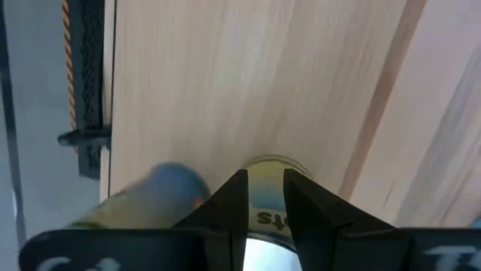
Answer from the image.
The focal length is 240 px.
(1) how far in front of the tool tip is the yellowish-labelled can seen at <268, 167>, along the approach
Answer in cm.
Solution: The fingertips would come level with the yellowish-labelled can seen at <268, 167> after a forward move of 6.8 centimeters.
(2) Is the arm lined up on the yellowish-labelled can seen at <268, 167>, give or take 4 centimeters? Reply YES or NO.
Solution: YES
